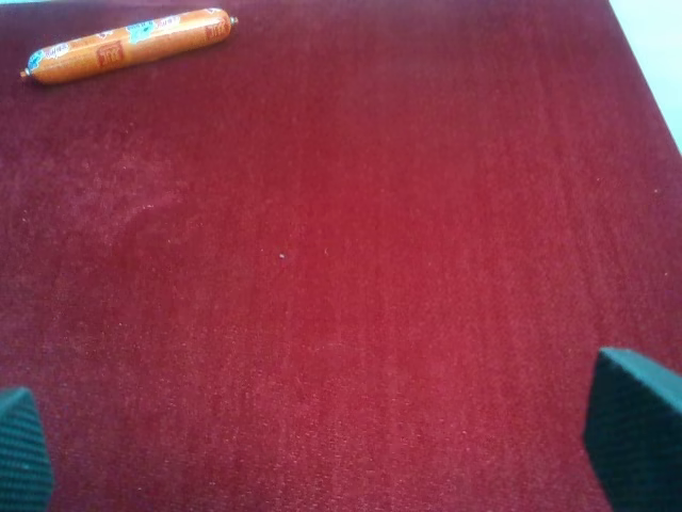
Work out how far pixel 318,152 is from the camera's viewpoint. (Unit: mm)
505 mm
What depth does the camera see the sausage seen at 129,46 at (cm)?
54.5 cm
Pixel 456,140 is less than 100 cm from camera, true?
Yes
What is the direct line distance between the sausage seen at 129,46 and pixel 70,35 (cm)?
7.4 cm
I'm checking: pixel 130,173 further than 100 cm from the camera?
No
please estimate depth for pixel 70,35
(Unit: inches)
22.8 in
